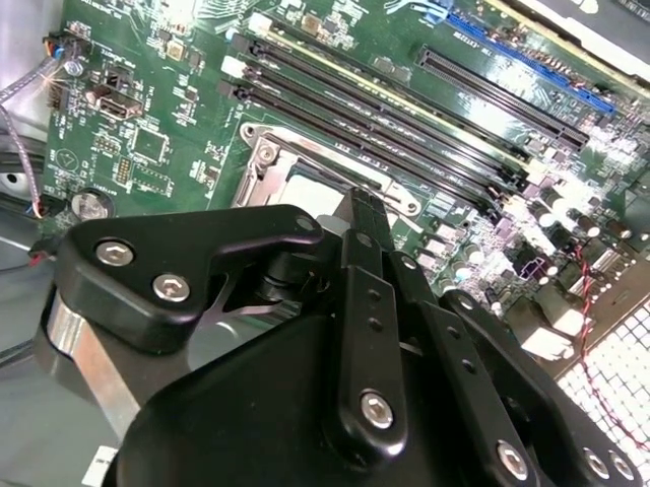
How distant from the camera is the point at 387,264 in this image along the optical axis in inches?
4.89

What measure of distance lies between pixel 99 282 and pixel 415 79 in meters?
0.16

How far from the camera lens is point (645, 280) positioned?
7.87 inches

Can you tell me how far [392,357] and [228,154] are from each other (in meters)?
0.16

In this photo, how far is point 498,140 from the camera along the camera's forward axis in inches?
7.71

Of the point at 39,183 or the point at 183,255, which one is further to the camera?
the point at 39,183

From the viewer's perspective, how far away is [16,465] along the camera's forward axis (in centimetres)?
15.3

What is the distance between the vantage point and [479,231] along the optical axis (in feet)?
0.73

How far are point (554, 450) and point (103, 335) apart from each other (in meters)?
0.09

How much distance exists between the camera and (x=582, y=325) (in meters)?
0.22

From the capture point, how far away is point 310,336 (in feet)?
0.27

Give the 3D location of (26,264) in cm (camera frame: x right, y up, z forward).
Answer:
(-16.5, -1.3, 22.1)

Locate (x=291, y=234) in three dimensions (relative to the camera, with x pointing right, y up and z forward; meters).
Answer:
(-0.009, 0.002, 0.109)

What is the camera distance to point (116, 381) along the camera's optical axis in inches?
2.60

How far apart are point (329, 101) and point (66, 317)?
0.490ft

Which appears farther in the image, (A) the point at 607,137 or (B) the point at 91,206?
(B) the point at 91,206

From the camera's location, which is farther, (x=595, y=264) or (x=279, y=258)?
(x=595, y=264)

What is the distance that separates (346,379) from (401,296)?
0.155ft

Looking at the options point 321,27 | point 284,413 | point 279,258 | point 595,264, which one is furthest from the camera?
point 595,264

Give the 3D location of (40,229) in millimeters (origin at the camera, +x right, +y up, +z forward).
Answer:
(-171, 7, 240)

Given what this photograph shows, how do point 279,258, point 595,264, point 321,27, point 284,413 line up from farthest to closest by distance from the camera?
point 595,264 → point 321,27 → point 279,258 → point 284,413

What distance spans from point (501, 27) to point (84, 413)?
0.23m

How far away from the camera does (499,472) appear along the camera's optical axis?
0.200ft
